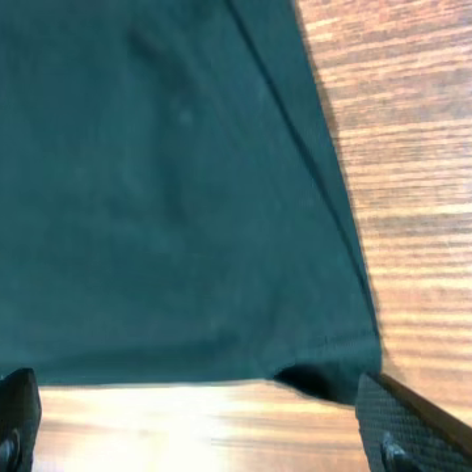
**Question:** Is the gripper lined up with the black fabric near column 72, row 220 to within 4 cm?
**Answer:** nope

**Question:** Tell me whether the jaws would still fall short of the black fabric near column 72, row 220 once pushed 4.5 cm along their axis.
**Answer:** yep

